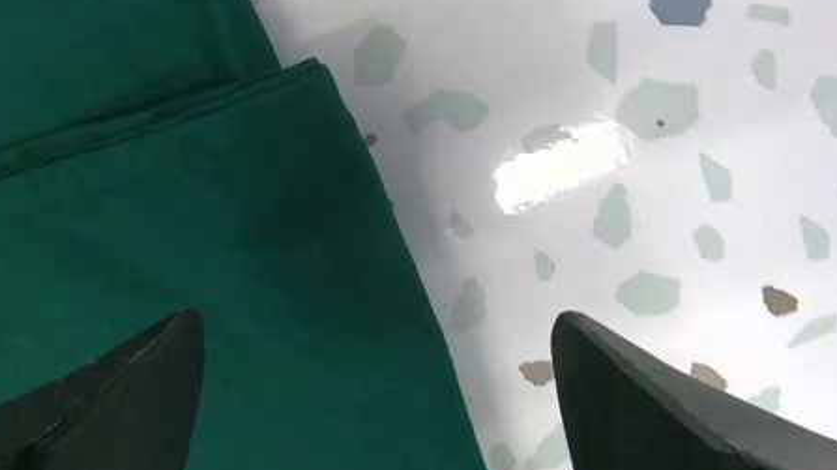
Q1. Measure how far the green cloth located at (45, 143) is from the gripper's fingertips. A rough figure will do.
A1. 88 mm.

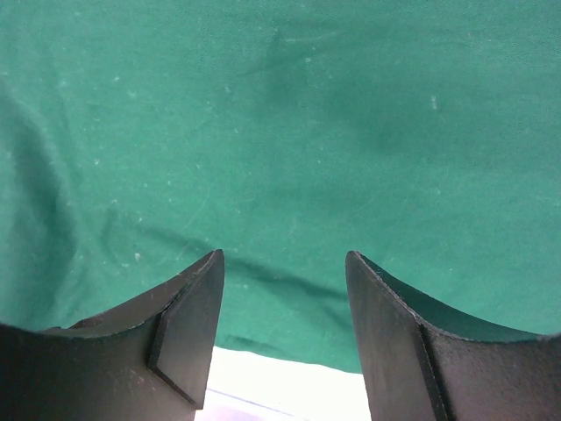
Q2. Measure how far the green cloth located at (287, 135) is from the gripper's fingertips. A rough figure will do.
A2. 83 mm.

